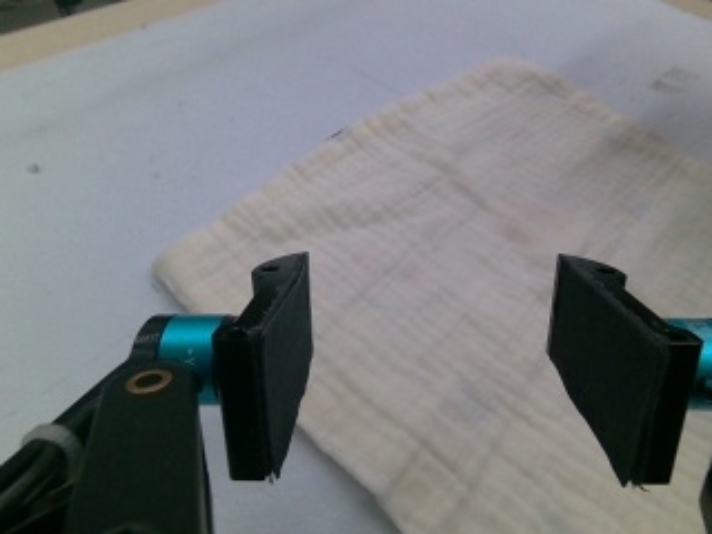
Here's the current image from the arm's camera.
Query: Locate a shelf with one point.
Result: not visible
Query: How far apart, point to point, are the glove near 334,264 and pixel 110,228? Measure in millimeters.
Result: no glove in view
Query: Which one is closer to the lens, the cloth near 490,290 or pixel 134,150, in this image?
Result: the cloth near 490,290
